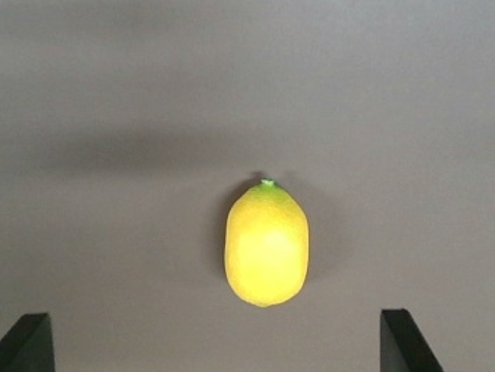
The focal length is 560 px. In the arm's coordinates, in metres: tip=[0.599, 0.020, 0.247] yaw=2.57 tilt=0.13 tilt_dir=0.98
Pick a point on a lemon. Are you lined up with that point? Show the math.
Lemon: at (267, 244)
Going straight down, the gripper lands at: (236, 114)
Offset right in the image ≈ 0.020 m
Offset up in the image ≈ -0.075 m
Image right, in the arm's axes = (cos(yaw), sin(yaw)) = (cos(2.57), sin(2.57)) = (-0.841, 0.541)
Image up, in the arm's axes = (-sin(yaw), cos(yaw)) = (-0.541, -0.841)
Move = offset right × image right + offset up × image up = 0.020 × (-0.841, 0.541) + (-0.075) × (-0.541, -0.841) = (0.024, 0.074) m
Goal = tip + move = (0.599, 0.020) + (0.024, 0.074) = (0.623, 0.094) m
Length of the move = √(0.024² + 0.074²) = 0.078 m
Lined up (within 0.02 m)? 0.078 ≥ 0.02, so no
